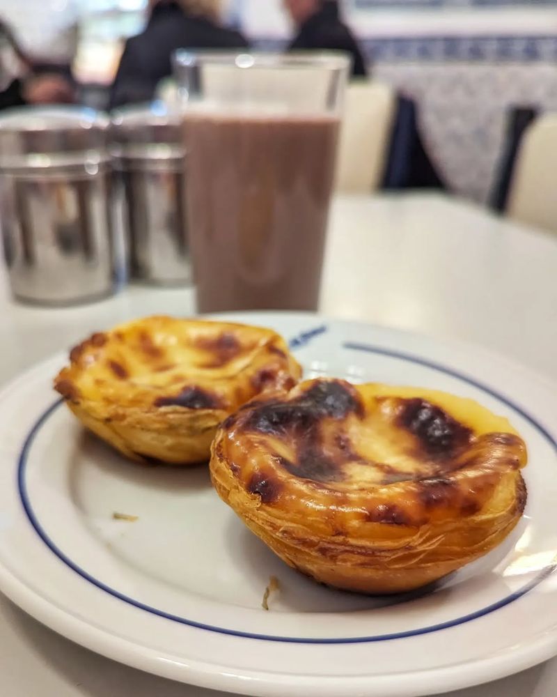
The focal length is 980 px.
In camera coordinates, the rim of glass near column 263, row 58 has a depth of 0.427 m.
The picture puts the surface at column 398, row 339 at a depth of 0.383 m.
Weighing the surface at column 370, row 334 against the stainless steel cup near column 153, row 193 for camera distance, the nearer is the surface at column 370, row 334.
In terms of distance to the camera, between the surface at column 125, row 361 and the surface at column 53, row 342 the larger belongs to the surface at column 53, row 342.
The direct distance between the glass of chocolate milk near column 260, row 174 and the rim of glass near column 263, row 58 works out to 0.056 m.
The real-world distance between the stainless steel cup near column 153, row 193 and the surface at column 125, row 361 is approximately 0.144 m.
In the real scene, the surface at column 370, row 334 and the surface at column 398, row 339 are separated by 0.012 m, point to point.
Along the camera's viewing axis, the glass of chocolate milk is 0.409 m out.
